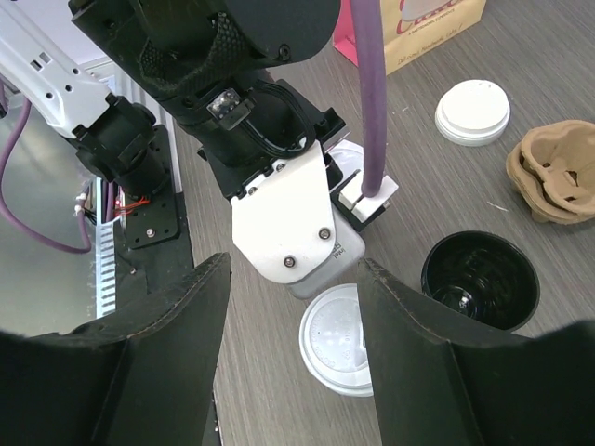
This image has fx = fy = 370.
The white lid seen at (474, 111) is positioned to the gripper's right.
To be in line with the black cup, the fingertips should slide 17.4 centimeters to the right.
Only counting the approach direction, the black cup is forward of the fingertip plane by 10.6 centimeters.
The remaining forward travel before the fingers are even with the white lid seen at (474, 111) is 32.6 centimeters.
